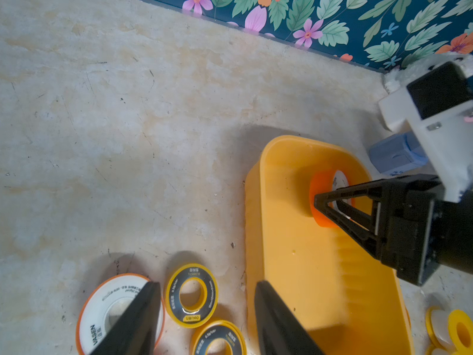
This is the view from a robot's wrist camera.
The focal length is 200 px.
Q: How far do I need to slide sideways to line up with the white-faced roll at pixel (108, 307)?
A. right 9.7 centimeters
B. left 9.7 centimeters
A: B.
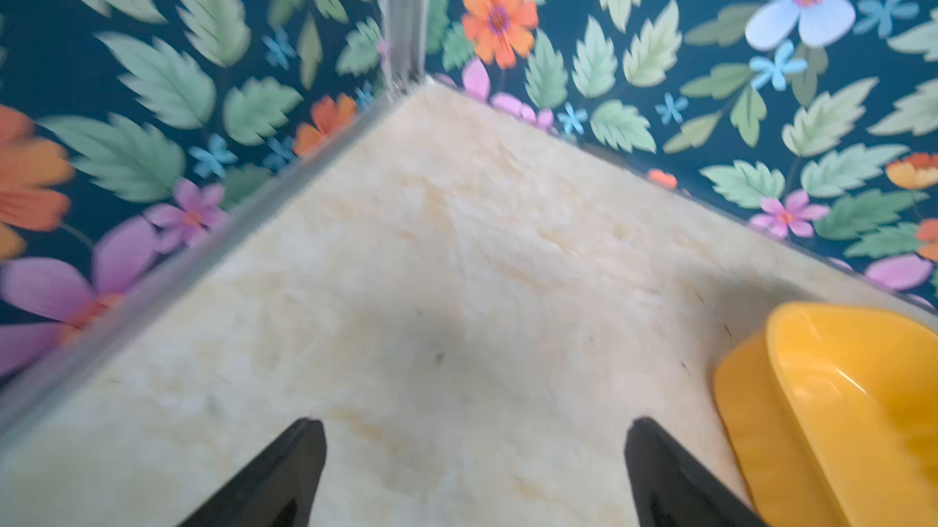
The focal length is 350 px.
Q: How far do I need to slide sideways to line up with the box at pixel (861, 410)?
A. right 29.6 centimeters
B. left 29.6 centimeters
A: A.
